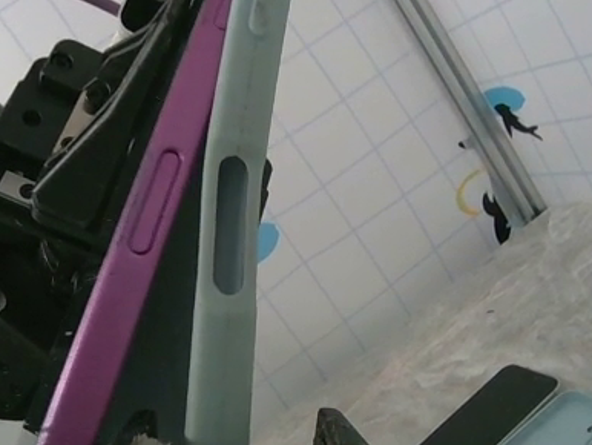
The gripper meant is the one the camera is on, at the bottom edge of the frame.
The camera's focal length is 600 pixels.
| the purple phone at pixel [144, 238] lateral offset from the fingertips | Left: 2 cm |
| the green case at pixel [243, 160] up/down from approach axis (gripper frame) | Up: 4 cm |
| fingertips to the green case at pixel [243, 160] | 4 cm |
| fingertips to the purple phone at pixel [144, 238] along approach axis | 4 cm |
